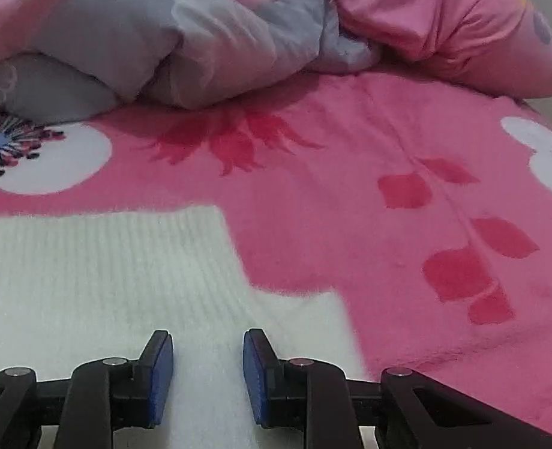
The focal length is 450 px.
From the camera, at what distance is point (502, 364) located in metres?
0.183

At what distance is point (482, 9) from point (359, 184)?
35.4 cm

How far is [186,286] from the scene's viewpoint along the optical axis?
0.157m

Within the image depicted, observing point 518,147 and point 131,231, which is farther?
point 518,147

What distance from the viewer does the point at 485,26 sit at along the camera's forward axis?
47.9 centimetres

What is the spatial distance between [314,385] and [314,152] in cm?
26.8

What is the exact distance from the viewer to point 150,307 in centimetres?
14.7

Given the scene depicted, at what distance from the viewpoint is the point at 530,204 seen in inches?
12.64

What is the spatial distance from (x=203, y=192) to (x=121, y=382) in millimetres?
201

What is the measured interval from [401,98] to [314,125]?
14.4 centimetres

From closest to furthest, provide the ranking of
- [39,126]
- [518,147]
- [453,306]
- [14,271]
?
[14,271]
[453,306]
[39,126]
[518,147]

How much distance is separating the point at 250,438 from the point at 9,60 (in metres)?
0.377

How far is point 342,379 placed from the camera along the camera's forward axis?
3.61 inches

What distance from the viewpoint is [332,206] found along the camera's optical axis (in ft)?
0.929

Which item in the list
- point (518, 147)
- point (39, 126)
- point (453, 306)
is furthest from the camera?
point (518, 147)

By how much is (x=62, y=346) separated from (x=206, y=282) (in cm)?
5.6

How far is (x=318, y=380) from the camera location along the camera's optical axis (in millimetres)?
91

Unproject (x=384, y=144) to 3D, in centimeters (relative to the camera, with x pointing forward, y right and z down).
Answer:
(36.6, 9.2, -6.6)

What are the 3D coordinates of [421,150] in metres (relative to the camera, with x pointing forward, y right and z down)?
(0.370, 0.126, -0.063)

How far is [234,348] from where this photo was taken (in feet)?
0.448

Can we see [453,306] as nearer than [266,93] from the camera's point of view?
Yes

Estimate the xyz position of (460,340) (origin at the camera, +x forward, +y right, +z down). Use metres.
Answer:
(0.194, 0.088, 0.053)

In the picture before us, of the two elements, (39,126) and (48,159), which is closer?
(48,159)
